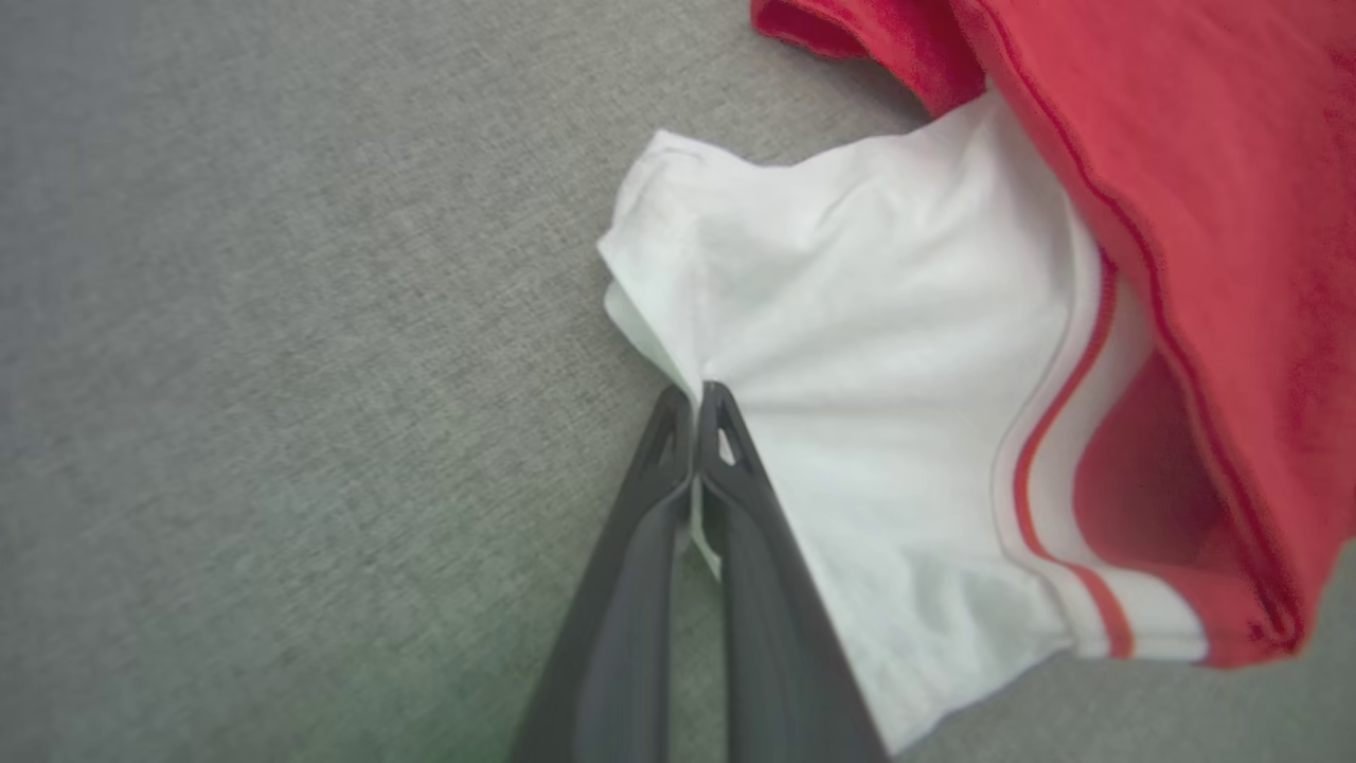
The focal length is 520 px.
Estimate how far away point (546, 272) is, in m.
0.111
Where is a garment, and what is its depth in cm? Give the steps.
Pixel: (873, 282)
Edges: (781, 167), (1095, 653)
Span in the image = √((1095 − 781)² + (653 − 167)²) = 579 px
Actual span ≈ 11.4 cm
Depth = focal length × actual span ÷ span in the image = 520 × 11.4 ÷ 579 = 10.2 cm
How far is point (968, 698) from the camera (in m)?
0.092
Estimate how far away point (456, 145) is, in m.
0.118
